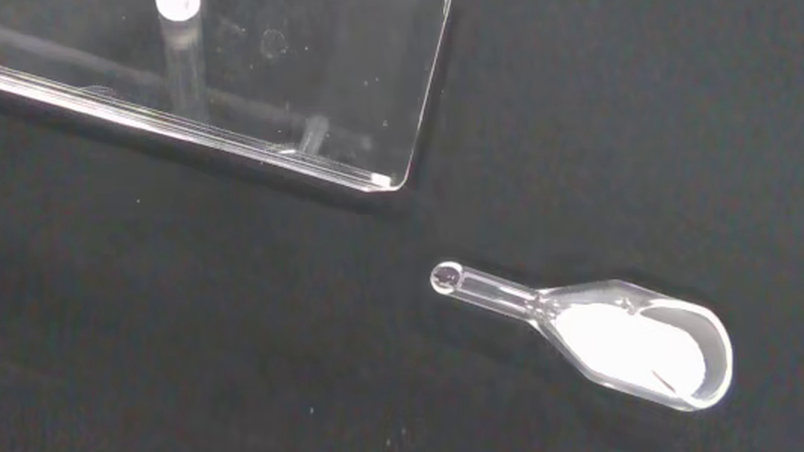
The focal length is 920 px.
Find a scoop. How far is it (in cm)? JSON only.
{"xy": [652, 346], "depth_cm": 32.3}
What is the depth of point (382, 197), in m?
0.334
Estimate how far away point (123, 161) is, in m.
0.323
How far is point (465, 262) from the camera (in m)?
0.331
